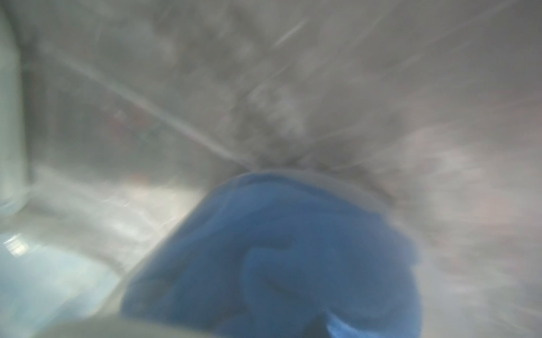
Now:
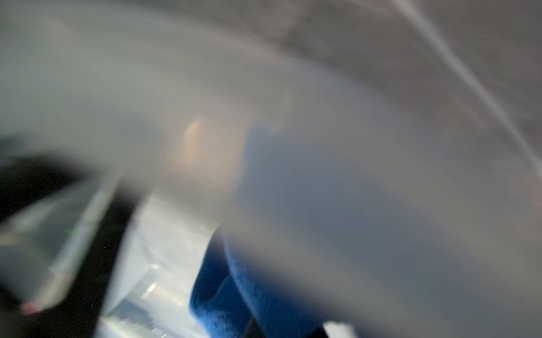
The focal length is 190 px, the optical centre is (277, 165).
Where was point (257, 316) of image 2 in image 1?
moved
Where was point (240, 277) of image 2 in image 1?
moved
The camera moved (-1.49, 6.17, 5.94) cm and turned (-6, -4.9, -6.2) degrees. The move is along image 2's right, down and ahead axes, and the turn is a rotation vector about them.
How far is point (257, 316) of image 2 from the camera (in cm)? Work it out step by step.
Match in image 1: it moved, so can't triangulate
Depth by eye ≈ 7.2 cm
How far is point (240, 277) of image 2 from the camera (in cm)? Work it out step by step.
Match in image 1: it moved, so can't triangulate
Depth by eye ≈ 8.1 cm
